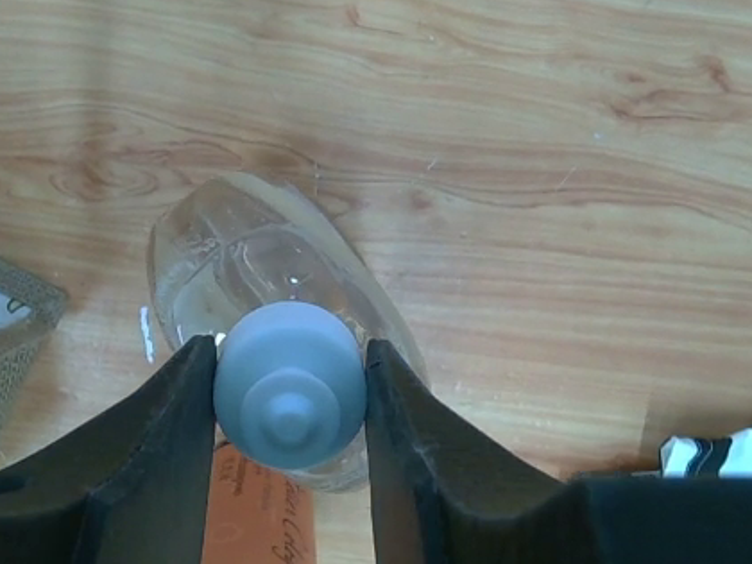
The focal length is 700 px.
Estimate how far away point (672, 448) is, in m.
0.308
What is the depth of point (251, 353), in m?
0.127
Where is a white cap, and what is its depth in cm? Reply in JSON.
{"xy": [289, 391], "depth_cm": 12.4}
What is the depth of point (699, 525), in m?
0.033
